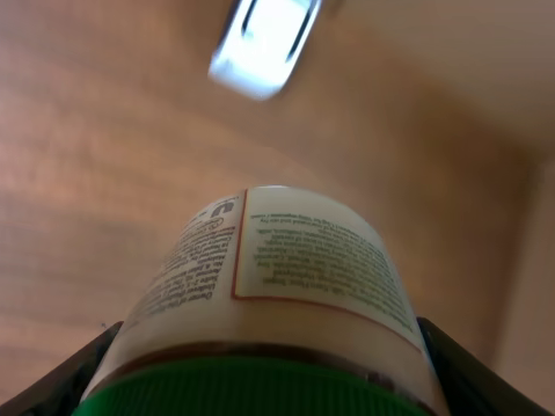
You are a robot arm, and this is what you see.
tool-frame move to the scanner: left 1 centimeter / up 5 centimeters / forward 40 centimeters
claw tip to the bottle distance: 3 centimeters
